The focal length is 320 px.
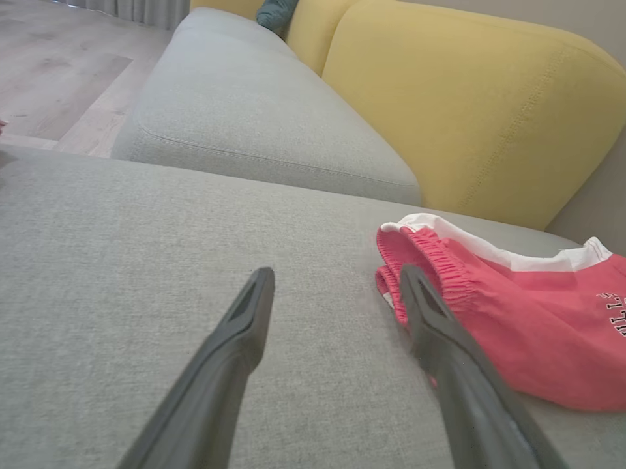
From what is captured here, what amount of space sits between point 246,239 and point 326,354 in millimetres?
113

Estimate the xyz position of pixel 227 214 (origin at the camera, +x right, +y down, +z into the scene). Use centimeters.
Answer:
(-7.3, -1.7, 28.2)

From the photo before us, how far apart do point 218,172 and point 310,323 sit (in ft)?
1.193

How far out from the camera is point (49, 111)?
3.729 ft

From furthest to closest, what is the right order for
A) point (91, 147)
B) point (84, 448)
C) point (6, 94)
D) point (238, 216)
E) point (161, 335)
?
point (6, 94)
point (91, 147)
point (238, 216)
point (161, 335)
point (84, 448)

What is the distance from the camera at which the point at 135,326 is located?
0.558 feet

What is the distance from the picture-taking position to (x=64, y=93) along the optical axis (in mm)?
1289

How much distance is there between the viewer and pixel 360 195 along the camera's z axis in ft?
1.937

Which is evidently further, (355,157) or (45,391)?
(355,157)

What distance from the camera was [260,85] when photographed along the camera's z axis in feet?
2.401

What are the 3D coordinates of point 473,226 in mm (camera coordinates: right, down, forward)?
(234, -12, 449)

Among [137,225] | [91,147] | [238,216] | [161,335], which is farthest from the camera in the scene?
[91,147]

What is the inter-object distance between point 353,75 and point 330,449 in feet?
3.978

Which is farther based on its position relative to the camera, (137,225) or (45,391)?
(137,225)

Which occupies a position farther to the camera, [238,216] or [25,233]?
[238,216]

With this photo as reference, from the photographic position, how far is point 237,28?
1.609 m

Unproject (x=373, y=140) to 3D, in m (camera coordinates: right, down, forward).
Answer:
(0.136, -0.212, 0.718)

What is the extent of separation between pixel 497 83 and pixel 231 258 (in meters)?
0.599

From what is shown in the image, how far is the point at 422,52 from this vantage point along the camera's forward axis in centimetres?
79.1

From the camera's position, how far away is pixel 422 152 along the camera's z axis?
73.2cm

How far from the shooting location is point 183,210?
0.884 ft

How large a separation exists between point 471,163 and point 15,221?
0.654 meters

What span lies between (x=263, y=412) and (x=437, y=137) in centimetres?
68.9
